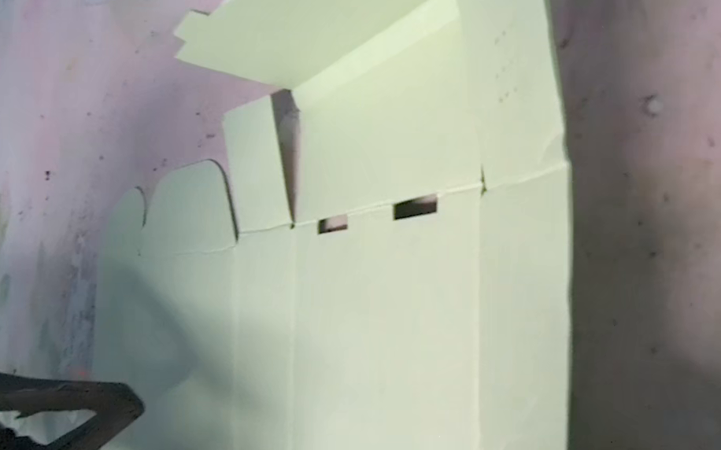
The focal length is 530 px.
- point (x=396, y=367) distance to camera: 15 cm
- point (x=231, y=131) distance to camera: 25 cm
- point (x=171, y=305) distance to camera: 29 cm
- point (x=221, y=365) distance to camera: 24 cm
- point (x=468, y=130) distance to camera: 14 cm
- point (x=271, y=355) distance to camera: 21 cm
